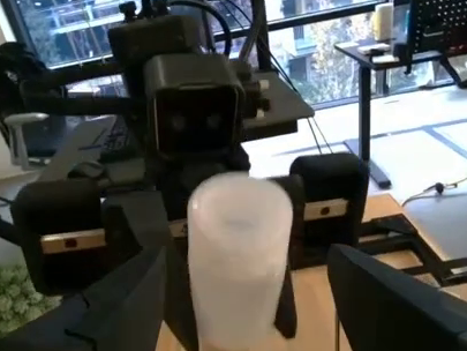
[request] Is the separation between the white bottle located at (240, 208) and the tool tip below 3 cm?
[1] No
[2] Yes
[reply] [2]
